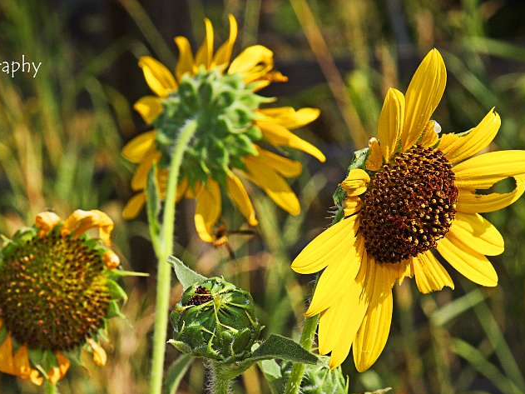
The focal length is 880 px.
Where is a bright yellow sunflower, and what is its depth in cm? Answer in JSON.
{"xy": [408, 216], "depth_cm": 23.7}
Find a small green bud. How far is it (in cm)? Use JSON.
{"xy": [215, 321], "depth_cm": 23.3}
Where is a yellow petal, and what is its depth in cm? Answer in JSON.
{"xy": [374, 317], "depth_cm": 24.1}
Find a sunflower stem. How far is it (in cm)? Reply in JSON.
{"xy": [163, 291], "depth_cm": 27.8}
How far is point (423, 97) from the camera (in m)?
0.24
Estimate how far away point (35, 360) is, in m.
0.29
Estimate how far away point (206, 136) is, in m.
0.33
